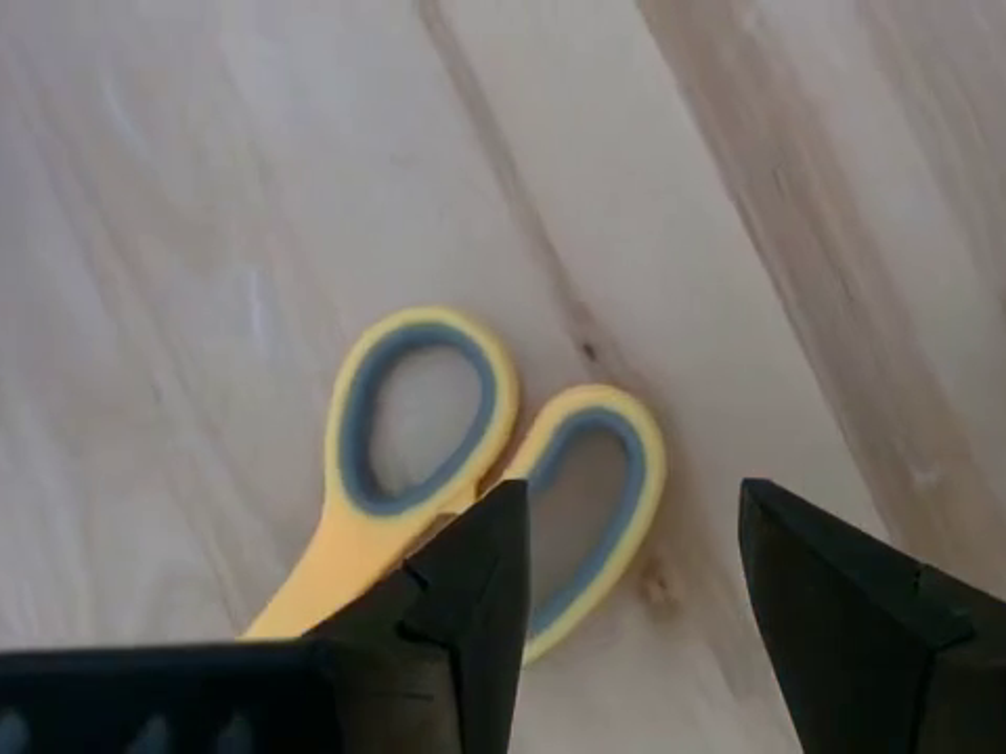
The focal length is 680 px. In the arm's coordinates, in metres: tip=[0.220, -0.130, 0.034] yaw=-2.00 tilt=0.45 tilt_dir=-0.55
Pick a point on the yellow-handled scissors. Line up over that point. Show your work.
Yellow-handled scissors: at (372, 524)
Where the gripper would land: (614, 489)
Offset right in the picture ≈ -0.050 m
Offset up in the picture ≈ -0.008 m
Picture right, in the arm's axes = (cos(yaw), sin(yaw)) = (cos(-2.00), sin(-2.00)) = (-0.416, -0.909)
Picture up, in the arm's axes = (-sin(yaw), cos(yaw)) = (0.909, -0.416)
Move = offset right * picture right + offset up * picture up = -0.050 * (-0.416, -0.909) + (-0.008) * (0.909, -0.416) = (0.014, 0.049) m
Target = tip + move = (0.220, -0.130) + (0.014, 0.049) = (0.234, -0.081) m
Length of the move = sqrt(0.014^2 + 0.049^2) = 0.051 m
Lined up already (within 0.02 m)? 0.051 >= 0.02, so no
